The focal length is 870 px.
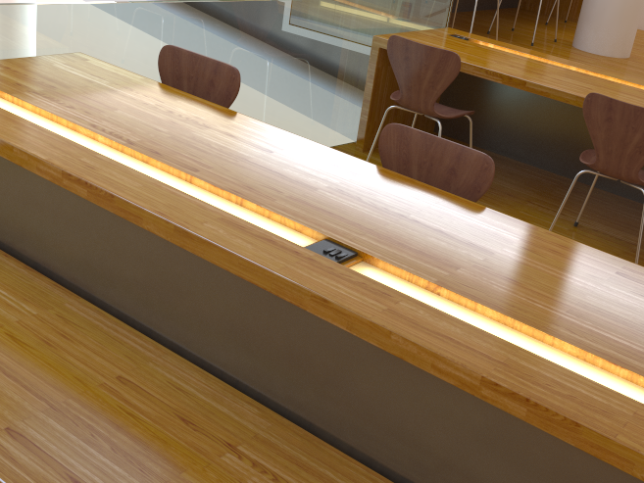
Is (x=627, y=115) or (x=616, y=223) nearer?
(x=627, y=115)

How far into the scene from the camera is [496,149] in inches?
191

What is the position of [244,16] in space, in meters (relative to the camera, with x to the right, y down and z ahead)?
(-0.33, -0.97, 3.74)

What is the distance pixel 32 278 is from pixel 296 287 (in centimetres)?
86

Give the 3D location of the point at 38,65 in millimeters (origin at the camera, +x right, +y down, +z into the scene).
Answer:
(-942, -588, 2938)

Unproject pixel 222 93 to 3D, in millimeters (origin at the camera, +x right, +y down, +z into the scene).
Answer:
(-339, -504, 2971)

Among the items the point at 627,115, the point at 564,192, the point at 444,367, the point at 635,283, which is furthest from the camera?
the point at 564,192

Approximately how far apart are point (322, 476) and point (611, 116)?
2238 millimetres

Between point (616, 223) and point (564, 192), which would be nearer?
point (616, 223)

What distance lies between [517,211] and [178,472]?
2730mm

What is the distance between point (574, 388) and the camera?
4.99ft

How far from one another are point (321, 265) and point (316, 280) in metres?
0.08

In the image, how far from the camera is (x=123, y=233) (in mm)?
2067

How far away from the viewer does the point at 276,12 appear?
152 inches

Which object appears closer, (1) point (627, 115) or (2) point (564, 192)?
(1) point (627, 115)

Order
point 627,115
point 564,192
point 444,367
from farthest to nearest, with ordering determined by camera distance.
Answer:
point 564,192 → point 627,115 → point 444,367

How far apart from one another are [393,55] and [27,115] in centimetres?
190

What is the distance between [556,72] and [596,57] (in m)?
2.16

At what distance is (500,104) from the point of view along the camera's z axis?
4.76 m

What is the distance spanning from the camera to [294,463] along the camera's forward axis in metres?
1.73

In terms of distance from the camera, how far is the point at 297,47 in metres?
4.05

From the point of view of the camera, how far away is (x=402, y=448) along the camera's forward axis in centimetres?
170

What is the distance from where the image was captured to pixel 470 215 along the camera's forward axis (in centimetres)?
222
